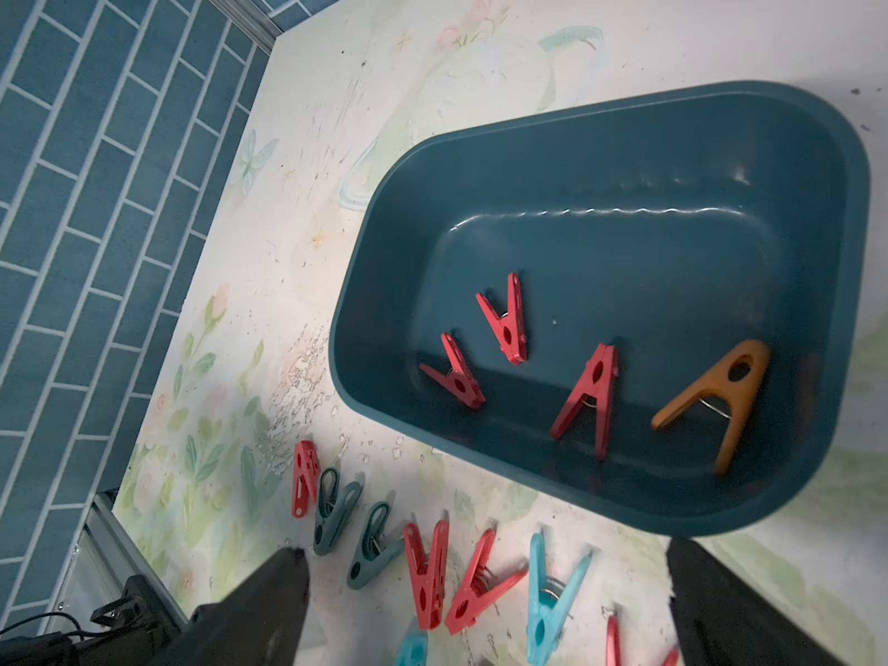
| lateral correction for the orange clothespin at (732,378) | right by 11.7 cm |
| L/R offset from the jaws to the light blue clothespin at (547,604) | right by 3.5 cm |
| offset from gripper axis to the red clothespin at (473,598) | left by 0.3 cm; down by 12.5 cm |
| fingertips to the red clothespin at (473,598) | 14.1 cm |
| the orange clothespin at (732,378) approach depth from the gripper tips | 8.7 cm |
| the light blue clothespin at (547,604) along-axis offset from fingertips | 5.5 cm |
